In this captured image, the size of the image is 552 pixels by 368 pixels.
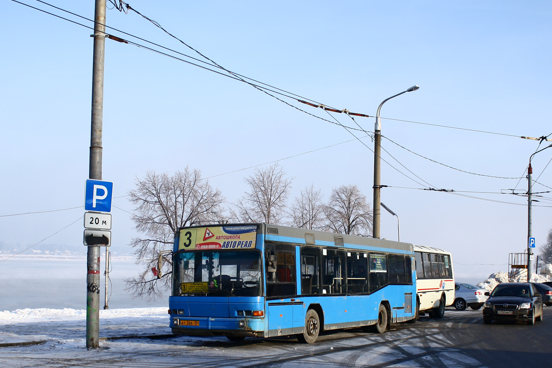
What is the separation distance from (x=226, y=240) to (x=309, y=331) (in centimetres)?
333

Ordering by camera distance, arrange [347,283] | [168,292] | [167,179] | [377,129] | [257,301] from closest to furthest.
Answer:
[257,301] < [347,283] < [377,129] < [167,179] < [168,292]

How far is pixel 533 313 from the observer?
65.5 feet

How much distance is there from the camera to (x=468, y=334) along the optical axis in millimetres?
16777

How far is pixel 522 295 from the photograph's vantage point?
2060 cm

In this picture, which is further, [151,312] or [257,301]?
[151,312]

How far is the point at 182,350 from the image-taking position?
11995mm

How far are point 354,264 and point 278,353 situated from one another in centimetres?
504

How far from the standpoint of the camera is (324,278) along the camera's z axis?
1444 centimetres

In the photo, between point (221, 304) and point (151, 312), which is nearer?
point (221, 304)

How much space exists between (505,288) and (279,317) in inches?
490

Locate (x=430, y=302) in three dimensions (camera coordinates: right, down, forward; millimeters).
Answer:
(6673, 5113, 23448)

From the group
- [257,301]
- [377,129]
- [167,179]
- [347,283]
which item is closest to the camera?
[257,301]

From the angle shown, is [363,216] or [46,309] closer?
[46,309]

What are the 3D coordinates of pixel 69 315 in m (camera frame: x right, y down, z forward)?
(-8.42, 5.34, 22.13)

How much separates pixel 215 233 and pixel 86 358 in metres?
3.92

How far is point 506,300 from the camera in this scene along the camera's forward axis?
65.8ft

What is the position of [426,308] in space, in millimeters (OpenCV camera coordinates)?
(6403, 5296, 23075)

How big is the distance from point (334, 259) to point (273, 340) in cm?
272

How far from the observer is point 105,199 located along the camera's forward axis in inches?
474

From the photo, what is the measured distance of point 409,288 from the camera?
763 inches

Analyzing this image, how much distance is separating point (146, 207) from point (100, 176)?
1419 inches

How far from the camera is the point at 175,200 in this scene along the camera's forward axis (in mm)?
47766
